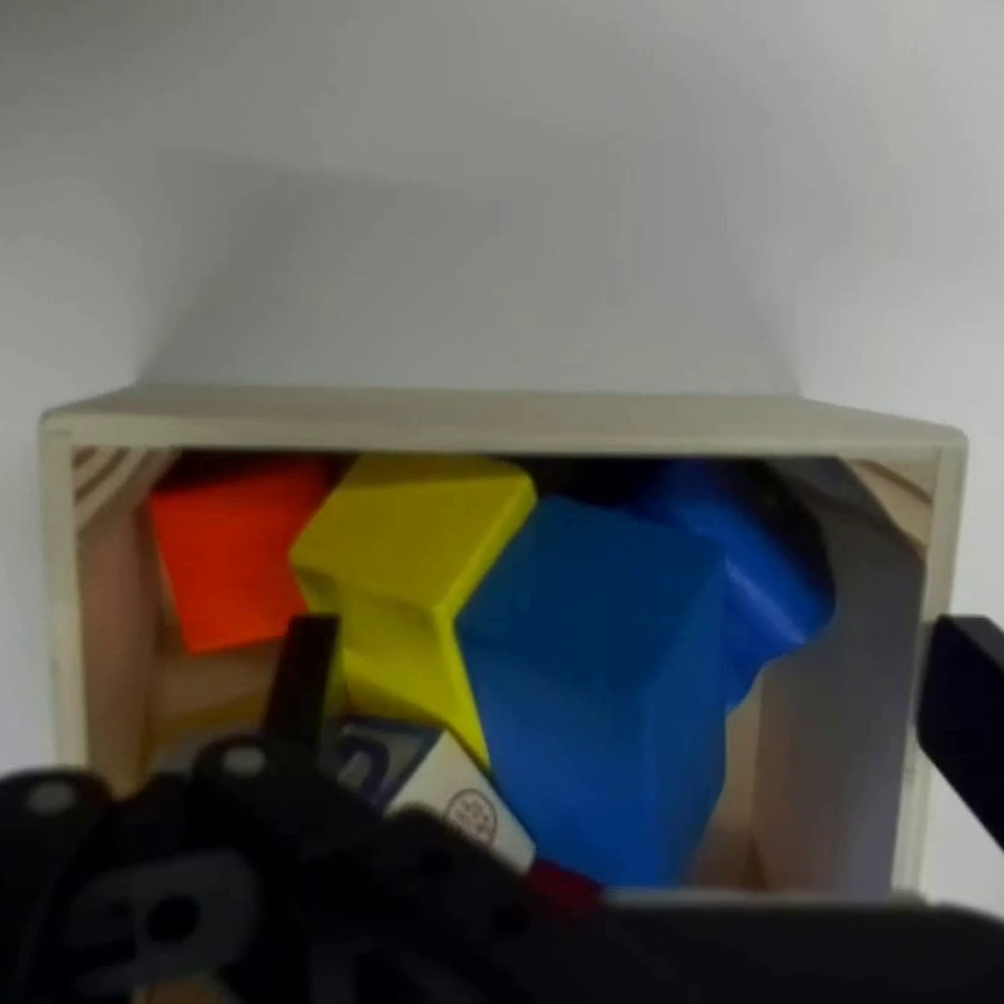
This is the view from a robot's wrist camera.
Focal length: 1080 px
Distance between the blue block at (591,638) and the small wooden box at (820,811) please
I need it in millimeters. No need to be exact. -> It's about 70mm.
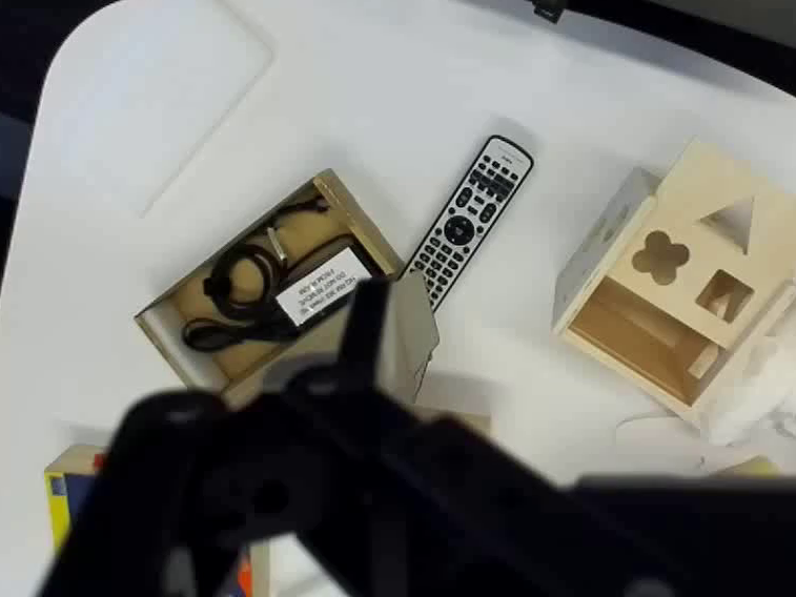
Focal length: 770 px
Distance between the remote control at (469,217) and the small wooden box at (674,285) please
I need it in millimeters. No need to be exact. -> It's about 212mm.
